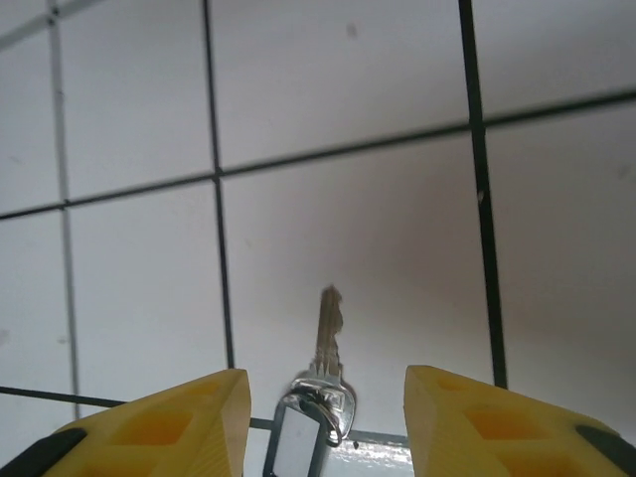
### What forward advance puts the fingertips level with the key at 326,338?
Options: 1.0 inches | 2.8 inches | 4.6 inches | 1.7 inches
1.7 inches

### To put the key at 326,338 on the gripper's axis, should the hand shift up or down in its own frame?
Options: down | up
down

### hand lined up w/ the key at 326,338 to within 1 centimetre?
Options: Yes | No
No

